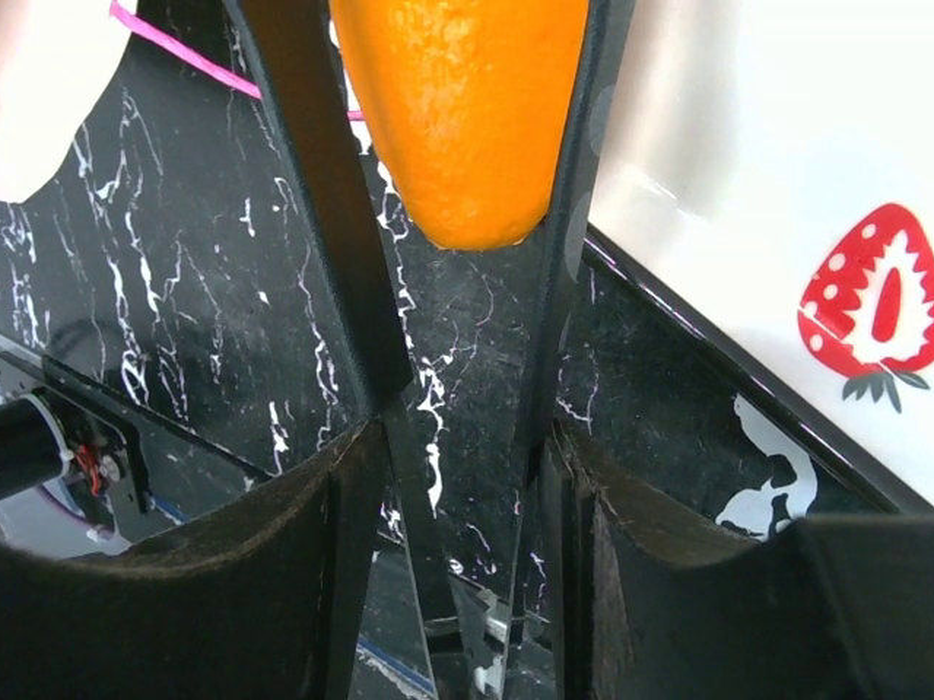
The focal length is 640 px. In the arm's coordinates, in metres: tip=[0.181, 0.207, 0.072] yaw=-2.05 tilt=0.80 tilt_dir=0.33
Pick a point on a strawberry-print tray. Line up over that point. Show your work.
Strawberry-print tray: pixel (853, 193)
Going straight down, the gripper lands at: (580, 358)
Gap right in the picture: about 0.066 m
Gap up in the picture: about 0.053 m
Picture right, in the arm's axes = (cos(yaw), sin(yaw)) = (cos(-2.05), sin(-2.05)) = (-0.461, -0.887)
Picture up, in the arm's axes = (-sin(yaw), cos(yaw)) = (0.887, -0.461)
Move = gap right * picture right + gap up * picture up = 0.066 * (-0.461, -0.887) + 0.053 * (0.887, -0.461) = (0.017, -0.083) m
New position = tip + move = (0.181, 0.207) + (0.017, -0.083) = (0.198, 0.124) m
Distance to move = sqrt(0.017^2 + (-0.083)^2) = 0.085 m
Lined up already (within 0.02 m)? 0.085 >= 0.02, so no
